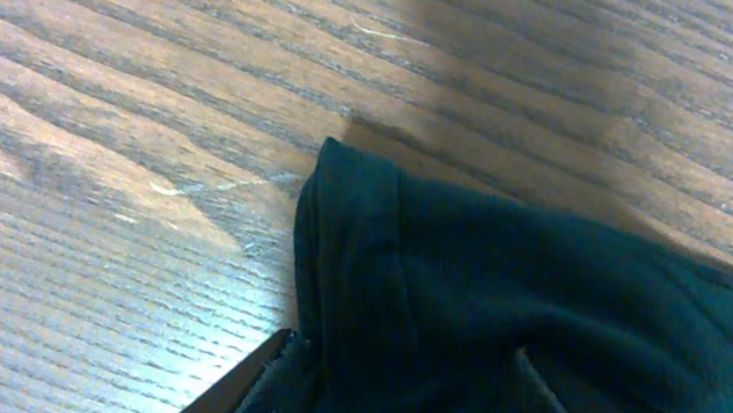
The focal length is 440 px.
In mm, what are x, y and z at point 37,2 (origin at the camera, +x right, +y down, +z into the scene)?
(-88, -55, 122)

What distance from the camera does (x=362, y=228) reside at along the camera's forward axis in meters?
0.114

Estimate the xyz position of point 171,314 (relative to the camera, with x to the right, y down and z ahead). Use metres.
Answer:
(-0.051, 0.028, 0.119)

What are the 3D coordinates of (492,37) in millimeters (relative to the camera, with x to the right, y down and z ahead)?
(35, -47, 119)

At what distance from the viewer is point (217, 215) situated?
0.392 feet

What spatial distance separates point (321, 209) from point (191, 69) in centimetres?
5.2

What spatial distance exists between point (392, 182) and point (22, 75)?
0.103 metres

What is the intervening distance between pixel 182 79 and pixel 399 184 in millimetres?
65

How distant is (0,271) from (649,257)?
0.171 metres

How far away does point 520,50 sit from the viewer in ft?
0.388

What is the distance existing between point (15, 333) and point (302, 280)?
7.6 centimetres

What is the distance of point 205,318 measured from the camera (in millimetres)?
119

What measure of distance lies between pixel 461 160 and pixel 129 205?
8.9 cm

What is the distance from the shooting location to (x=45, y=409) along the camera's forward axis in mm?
119

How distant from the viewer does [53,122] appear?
12.1cm

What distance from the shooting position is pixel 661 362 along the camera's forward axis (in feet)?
0.366

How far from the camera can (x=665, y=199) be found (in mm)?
116

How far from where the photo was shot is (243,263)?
0.390 feet
